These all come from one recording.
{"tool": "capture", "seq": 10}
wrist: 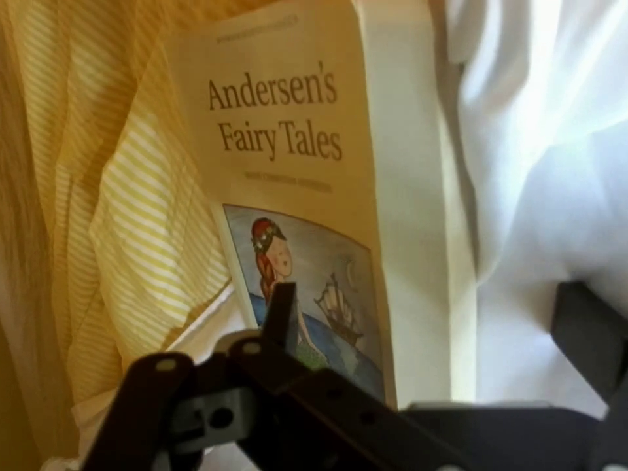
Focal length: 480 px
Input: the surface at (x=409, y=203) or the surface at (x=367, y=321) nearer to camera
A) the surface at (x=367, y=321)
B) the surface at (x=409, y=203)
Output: B
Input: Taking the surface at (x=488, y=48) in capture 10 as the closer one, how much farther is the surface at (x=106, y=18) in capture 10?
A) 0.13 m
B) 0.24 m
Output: B
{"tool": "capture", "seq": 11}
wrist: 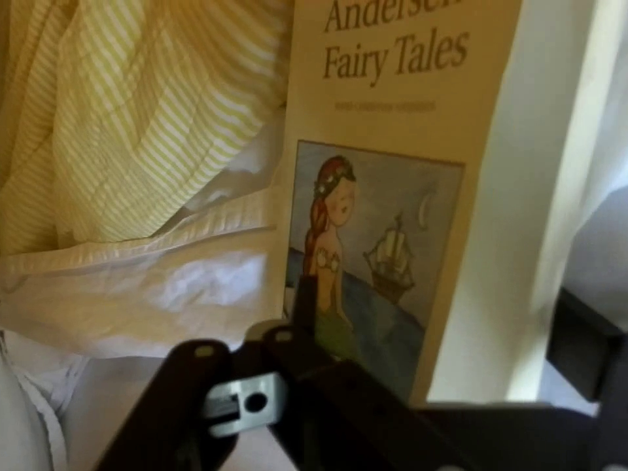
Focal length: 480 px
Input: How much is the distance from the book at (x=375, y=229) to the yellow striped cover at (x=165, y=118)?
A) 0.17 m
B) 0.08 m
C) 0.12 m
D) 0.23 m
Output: A
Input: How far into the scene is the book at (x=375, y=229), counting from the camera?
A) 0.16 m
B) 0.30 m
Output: A
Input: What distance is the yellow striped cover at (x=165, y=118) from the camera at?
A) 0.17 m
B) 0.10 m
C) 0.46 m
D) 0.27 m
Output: D
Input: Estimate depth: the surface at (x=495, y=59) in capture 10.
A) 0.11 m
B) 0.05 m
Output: A
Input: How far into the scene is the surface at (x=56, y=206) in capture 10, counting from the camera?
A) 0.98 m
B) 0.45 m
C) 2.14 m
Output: B
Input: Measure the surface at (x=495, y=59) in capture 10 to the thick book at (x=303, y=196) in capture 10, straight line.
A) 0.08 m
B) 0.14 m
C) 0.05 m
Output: A
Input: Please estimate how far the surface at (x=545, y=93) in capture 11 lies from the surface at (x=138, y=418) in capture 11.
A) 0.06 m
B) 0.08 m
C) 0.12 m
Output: C
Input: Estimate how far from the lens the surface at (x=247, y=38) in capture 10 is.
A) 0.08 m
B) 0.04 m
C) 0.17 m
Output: C
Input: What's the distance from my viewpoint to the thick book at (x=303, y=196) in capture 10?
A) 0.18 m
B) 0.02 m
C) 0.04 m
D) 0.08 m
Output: A
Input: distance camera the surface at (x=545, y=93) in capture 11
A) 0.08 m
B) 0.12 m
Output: B
